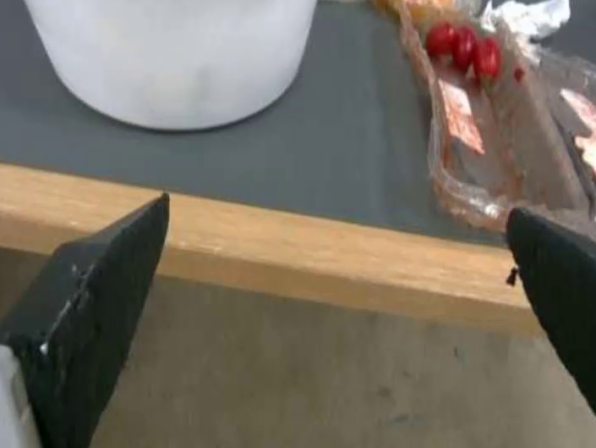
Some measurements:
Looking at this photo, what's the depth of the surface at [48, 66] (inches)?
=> 11.1
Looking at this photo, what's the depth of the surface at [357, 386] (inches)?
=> 38.9
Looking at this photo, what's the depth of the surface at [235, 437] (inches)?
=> 35.1
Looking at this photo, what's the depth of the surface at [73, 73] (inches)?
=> 9.7
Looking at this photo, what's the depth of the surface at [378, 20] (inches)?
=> 15.0
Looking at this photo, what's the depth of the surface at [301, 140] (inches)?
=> 10.9
